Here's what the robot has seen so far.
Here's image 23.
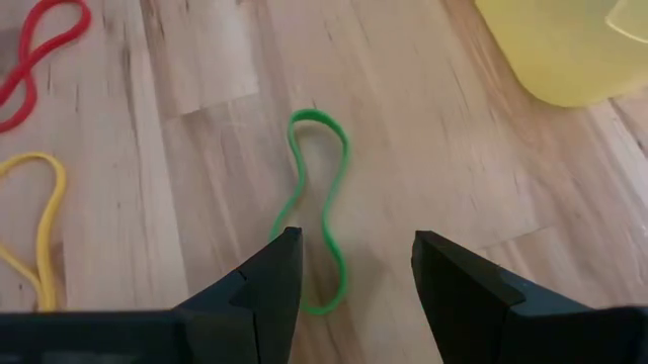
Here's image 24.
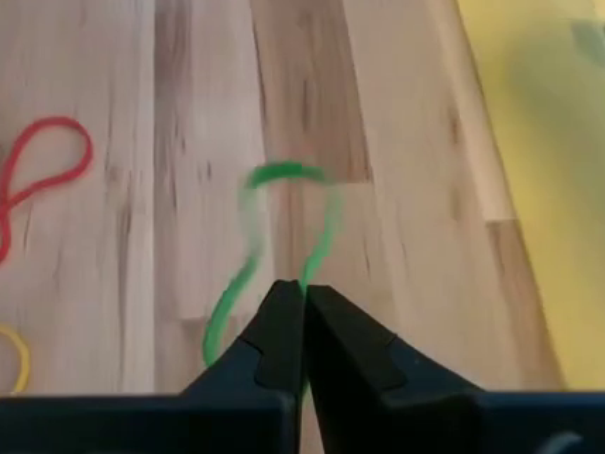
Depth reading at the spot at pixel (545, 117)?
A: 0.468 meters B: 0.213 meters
B

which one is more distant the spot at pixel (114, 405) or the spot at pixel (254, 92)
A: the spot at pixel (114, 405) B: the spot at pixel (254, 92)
B

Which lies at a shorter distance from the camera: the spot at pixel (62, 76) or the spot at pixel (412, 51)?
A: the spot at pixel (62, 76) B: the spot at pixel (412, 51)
A

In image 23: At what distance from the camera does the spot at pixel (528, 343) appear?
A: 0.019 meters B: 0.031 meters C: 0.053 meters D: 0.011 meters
C

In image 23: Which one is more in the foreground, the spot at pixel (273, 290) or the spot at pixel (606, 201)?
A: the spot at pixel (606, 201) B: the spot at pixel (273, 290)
B

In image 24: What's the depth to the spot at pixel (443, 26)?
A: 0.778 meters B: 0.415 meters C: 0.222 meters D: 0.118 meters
C

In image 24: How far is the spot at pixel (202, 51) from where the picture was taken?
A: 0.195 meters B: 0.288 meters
A

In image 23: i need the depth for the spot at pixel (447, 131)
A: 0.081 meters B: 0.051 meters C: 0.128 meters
C

